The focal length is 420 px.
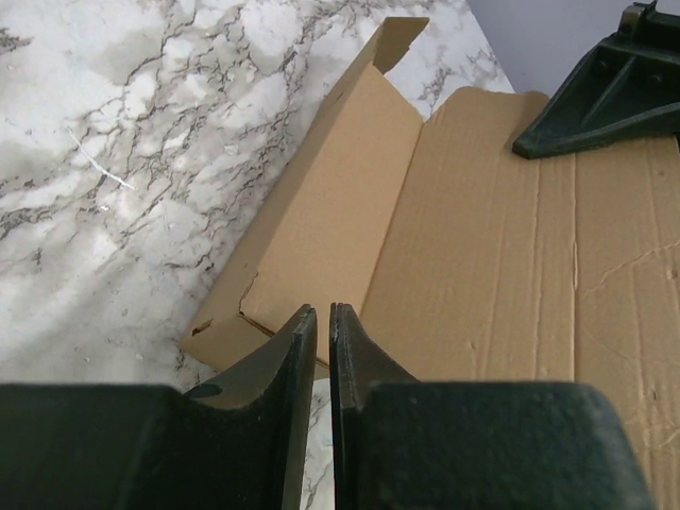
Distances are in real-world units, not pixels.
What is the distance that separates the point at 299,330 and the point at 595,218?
170mm

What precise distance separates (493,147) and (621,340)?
132 millimetres

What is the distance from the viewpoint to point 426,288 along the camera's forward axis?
0.664ft

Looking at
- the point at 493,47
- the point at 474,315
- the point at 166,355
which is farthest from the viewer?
the point at 493,47

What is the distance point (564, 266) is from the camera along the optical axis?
0.194 meters

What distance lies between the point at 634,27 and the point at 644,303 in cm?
16.4

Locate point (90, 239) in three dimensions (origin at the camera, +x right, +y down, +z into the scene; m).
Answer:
(-0.130, -0.011, 0.212)

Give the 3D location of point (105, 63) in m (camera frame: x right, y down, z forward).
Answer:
(-0.136, -0.113, 0.235)

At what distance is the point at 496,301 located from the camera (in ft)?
0.627

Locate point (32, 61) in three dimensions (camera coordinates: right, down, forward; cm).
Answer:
(-16.0, -10.2, 21.1)

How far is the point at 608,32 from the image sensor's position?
571mm

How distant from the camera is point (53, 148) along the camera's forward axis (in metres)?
0.209

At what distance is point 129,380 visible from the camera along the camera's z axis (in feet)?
0.687

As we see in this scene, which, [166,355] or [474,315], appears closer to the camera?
[474,315]

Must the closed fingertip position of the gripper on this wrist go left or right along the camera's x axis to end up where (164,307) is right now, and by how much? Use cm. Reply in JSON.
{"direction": "left", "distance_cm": 9.2}

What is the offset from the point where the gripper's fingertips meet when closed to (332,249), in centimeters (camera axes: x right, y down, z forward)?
(0.2, -2.4, 4.7)

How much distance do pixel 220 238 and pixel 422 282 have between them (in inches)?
5.12

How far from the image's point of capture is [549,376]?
0.167m

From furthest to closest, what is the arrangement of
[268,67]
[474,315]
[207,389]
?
[268,67], [474,315], [207,389]

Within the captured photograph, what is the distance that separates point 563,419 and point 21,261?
0.230 meters

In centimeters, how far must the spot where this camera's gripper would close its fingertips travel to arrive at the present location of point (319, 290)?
3.4

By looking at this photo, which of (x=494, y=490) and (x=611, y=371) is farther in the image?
(x=611, y=371)

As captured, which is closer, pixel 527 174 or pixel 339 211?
pixel 339 211

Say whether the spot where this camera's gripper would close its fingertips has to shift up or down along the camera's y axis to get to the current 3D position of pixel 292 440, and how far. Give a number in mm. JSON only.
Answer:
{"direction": "down", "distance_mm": 20}

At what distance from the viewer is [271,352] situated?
0.097 meters

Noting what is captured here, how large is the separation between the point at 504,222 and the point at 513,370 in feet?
0.260

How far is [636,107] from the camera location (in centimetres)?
22.9
